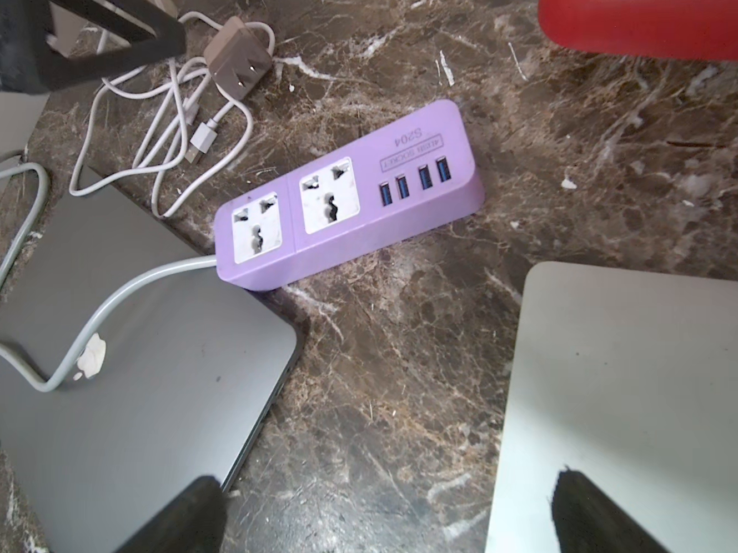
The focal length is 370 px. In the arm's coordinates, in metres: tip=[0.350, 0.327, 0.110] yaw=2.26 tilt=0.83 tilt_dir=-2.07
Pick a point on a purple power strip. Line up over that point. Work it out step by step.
Purple power strip: pixel (307, 222)
Spot straight below the gripper: (464, 450)
Gap right in the picture ~ -0.075 m
Gap up in the picture ~ 0.110 m
Picture right, in the arm's axes = (cos(yaw), sin(yaw)) = (cos(2.26), sin(2.26)) = (-0.636, 0.772)
Picture up, in the arm's axes = (-sin(yaw), cos(yaw)) = (-0.772, -0.636)
Move = gap right * picture right + gap up * picture up = -0.075 * (-0.636, 0.772) + 0.110 * (-0.772, -0.636) = (-0.037, -0.128) m
Goal = tip + move = (0.350, 0.327) + (-0.037, -0.128) = (0.313, 0.199) m
Distance to move = sqrt((-0.037)**2 + (-0.128)**2) = 0.133 m
Lined up before the move (within 0.02 m)? 0.133 >= 0.02, so no
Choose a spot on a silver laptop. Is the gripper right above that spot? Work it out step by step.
Silver laptop: pixel (107, 444)
Spot straight below the gripper: (464, 450)
Gap right in the picture ~ -0.242 m
Gap up in the picture ~ -0.007 m
Picture right, in the arm's axes = (cos(yaw), sin(yaw)) = (cos(2.26), sin(2.26)) = (-0.636, 0.772)
Picture up, in the arm's axes = (-sin(yaw), cos(yaw)) = (-0.772, -0.636)
Move = gap right * picture right + gap up * picture up = -0.242 * (-0.636, 0.772) + (-0.007) * (-0.772, -0.636) = (0.159, -0.182) m
Goal = tip + move = (0.350, 0.327) + (0.159, -0.182) = (0.509, 0.145) m
Distance to move = sqrt(0.159**2 + (-0.182)**2) = 0.242 m
Lined up (within 0.02 m)? 0.242 >= 0.02, so no
